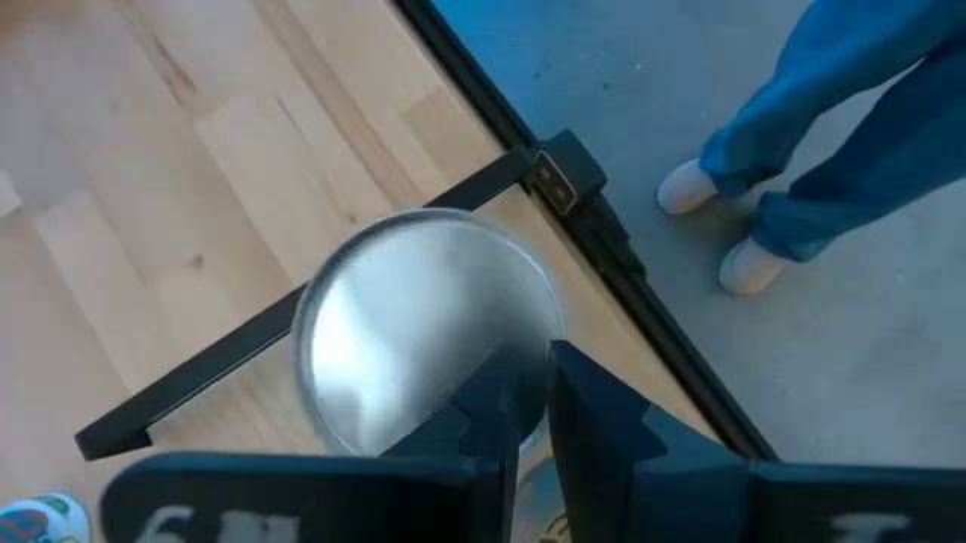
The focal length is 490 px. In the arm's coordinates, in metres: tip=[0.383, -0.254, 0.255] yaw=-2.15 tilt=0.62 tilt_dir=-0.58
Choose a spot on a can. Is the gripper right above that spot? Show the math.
Can: pixel (415, 340)
Going straight down, the gripper lands at: (503, 394)
Error right in the picture ≈ -0.028 m
Error up in the picture ≈ 0.006 m
Picture right, in the arm's axes = (cos(yaw), sin(yaw)) = (cos(-2.15), sin(-2.15)) = (-0.547, -0.837)
Picture up, in the arm's axes = (-sin(yaw), cos(yaw)) = (0.837, -0.547)
Move = error right * picture right + error up * picture up = -0.028 * (-0.547, -0.837) + 0.006 * (0.837, -0.547) = (0.020, 0.020) m
Target = tip + move = (0.383, -0.254) + (0.020, 0.020) = (0.403, -0.234) m
Distance to move = sqrt(0.020^2 + 0.020^2) = 0.028 m
Lined up (within 0.02 m)? 0.028 >= 0.02, so no
